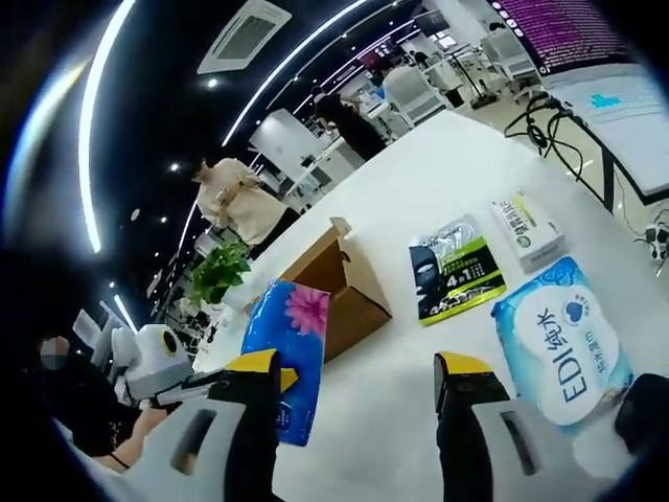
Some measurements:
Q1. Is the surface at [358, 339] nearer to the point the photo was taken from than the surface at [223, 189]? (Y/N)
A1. Y.

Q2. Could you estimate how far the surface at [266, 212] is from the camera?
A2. ~1.45 metres.

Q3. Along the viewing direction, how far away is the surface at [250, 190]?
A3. ~1.41 metres.

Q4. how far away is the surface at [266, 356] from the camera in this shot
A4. ~0.10 metres.

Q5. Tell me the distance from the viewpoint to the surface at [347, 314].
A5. ~0.29 metres.

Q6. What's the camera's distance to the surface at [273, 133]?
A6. ~4.85 metres.

